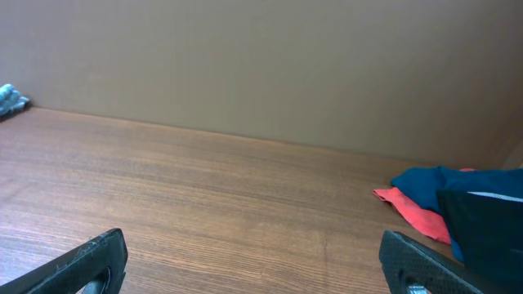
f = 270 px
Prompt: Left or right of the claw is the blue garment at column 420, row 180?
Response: right

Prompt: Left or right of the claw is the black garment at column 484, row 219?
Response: right

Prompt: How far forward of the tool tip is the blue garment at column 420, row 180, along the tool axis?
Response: 312 mm

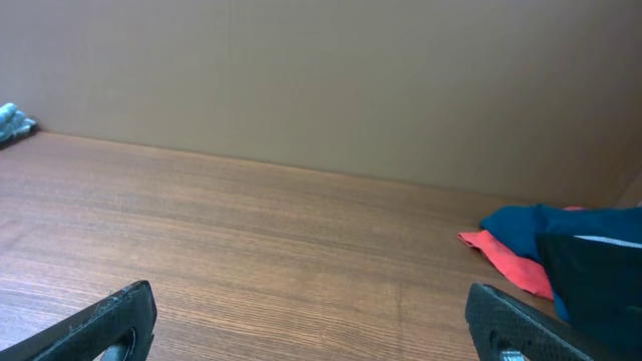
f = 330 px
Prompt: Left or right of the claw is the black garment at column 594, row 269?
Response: right

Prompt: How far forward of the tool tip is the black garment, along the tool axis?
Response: 206 mm

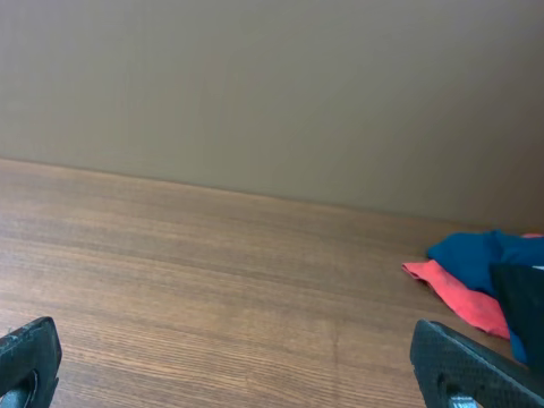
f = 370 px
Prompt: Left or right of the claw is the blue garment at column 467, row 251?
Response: right

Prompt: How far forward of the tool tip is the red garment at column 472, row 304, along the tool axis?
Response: 248 mm

